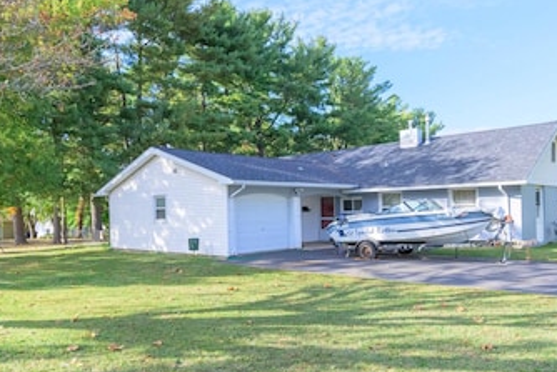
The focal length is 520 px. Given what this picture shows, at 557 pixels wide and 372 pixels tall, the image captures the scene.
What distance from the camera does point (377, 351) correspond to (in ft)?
17.6

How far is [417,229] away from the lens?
14824mm

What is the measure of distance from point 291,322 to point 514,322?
2.92 meters

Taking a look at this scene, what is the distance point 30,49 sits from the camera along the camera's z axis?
12.7 m

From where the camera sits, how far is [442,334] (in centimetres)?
607

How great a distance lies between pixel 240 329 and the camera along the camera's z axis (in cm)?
640

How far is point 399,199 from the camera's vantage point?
21986mm

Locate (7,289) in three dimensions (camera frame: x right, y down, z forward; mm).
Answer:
(-5370, 2063, 10260)

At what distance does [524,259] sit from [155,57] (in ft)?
65.9

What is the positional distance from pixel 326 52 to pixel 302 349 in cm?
3175

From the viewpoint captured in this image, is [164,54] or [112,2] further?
[164,54]

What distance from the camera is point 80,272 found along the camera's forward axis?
1337cm

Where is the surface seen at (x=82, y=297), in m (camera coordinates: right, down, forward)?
(-3.45, 1.98, 9.11)

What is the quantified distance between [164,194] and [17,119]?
6.86 m

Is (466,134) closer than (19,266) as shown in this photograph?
No

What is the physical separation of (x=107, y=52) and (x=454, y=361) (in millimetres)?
22782

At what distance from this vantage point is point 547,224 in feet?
69.1

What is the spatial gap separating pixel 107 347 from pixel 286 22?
109ft

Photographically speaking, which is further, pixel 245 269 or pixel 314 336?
pixel 245 269

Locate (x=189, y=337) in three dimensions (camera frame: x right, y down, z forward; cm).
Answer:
(-103, 177, 595)

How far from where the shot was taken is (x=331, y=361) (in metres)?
4.98

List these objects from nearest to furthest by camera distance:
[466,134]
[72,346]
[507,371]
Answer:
[507,371] < [72,346] < [466,134]

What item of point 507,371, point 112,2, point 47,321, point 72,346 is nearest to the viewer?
point 507,371
